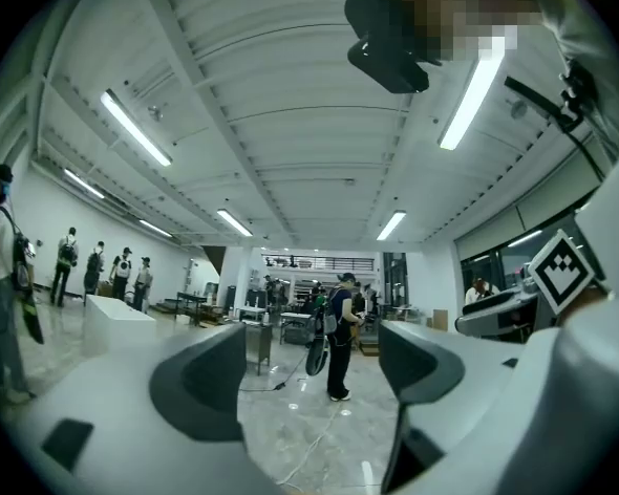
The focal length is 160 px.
Which one is more distant from the lens: the spot at <220, 186> or the spot at <333, 102>?
The spot at <220, 186> sits farther back.

How far is the spot at <179, 315> away from the spot at <333, 102>, in feet? No need to be exact.
approx 20 ft

Which one is deeper in the image, the spot at <364, 366> or the spot at <278, 347>?
My answer is the spot at <278, 347>.

